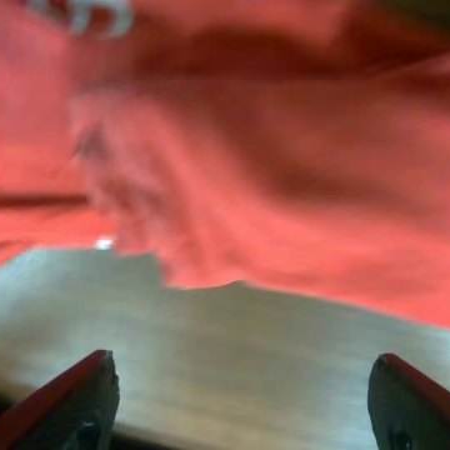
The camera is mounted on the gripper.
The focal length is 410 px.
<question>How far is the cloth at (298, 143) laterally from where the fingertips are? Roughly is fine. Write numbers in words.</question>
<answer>Right two centimetres</answer>
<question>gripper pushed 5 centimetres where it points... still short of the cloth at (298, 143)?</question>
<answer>Yep</answer>
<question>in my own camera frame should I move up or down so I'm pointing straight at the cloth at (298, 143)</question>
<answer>Up</answer>
